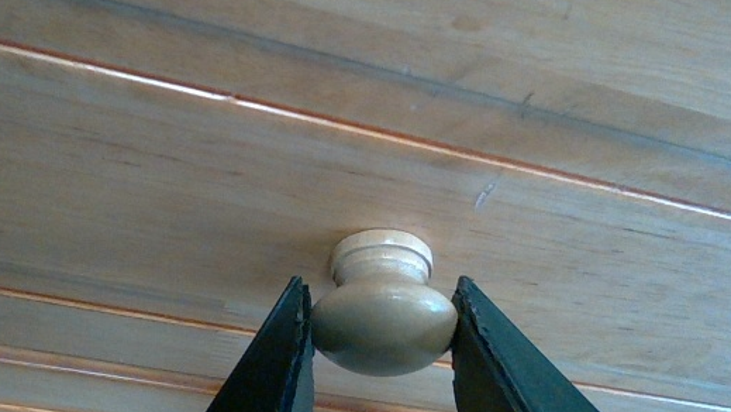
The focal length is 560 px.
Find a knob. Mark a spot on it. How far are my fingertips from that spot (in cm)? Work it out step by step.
Where the fingertips would meet: at (365, 292), depth: about 10.0 cm
Knob: at (383, 315), depth: about 8.7 cm
Forward = object depth - fingertip depth = 8.7 - 10.0 = -1.3 cm
Right of the fingertips: about 0.2 cm
Down from the fingertips: about 0.1 cm
Distance = sqrt(forward^2 + right^2 + down^2) = sqrt((-1.3)^2 + 0.2^2 + 0.1^2) = 1.3 cm
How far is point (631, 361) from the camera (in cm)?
13.0
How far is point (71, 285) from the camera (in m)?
0.12
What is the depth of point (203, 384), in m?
0.15
